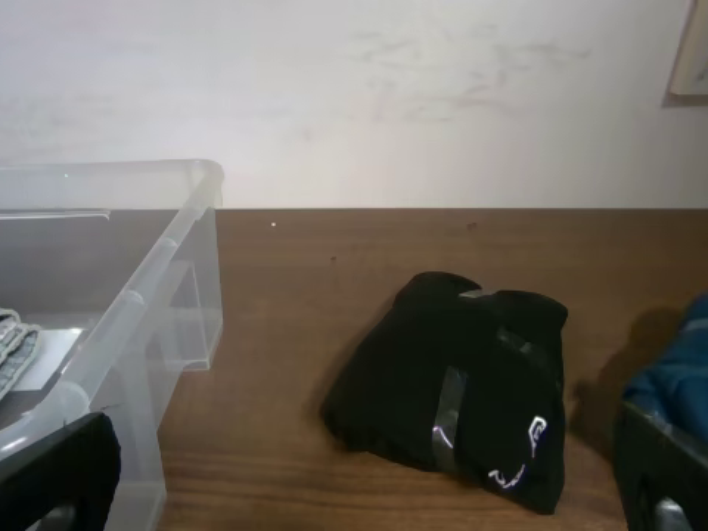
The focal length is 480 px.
<question>So is point (77,98) further from the camera than 30 cm, would you say? True or false?</question>
<answer>True.</answer>
<question>Give the depth of point (695,239) relative to the camera. Give it in cm. Leave out the unit.</question>
<answer>55.5</answer>
<question>What's the range from the camera to point (431,37)? Give it in cm. Leave out the unit.</question>
<answer>53.4</answer>
<question>How far away from the viewer does point (658,124) sit? Give it in cm. Leave out the unit.</question>
<answer>58.0</answer>
<question>Work out how far point (431,37) is from point (77,98). Give it in cm. Leave out the unit.</question>
<answer>42.8</answer>
<question>Give me the depth of point (515,235). Give it in cm. Leave out the unit.</question>
<answer>56.3</answer>
<question>Not the pixel distance, the real one: how far is point (695,239) from point (55,440)? Give it in cm. Leave out the unit.</question>
<answer>65.4</answer>
<question>Does point (55,440) fall at a range of less than 4 cm from the camera? True or false?</question>
<answer>False.</answer>
